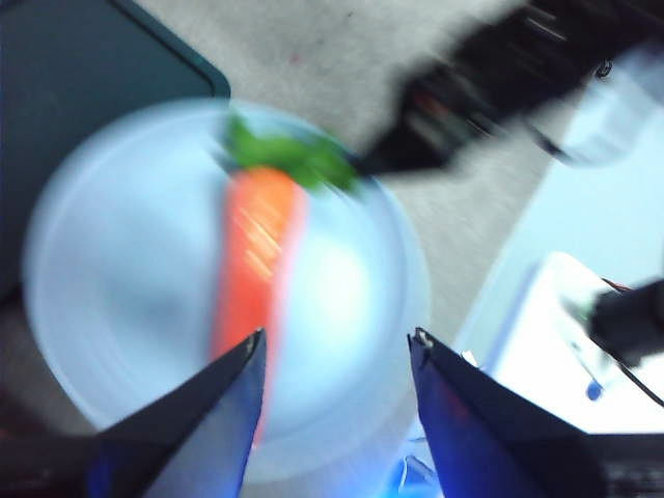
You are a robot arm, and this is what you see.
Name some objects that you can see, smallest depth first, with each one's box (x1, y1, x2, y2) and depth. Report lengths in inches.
1. orange toy carrot: [213, 167, 305, 358]; 10.5 in
2. white plate: [25, 100, 428, 482]; 10.8 in
3. black tray: [0, 0, 230, 300]; 12.8 in

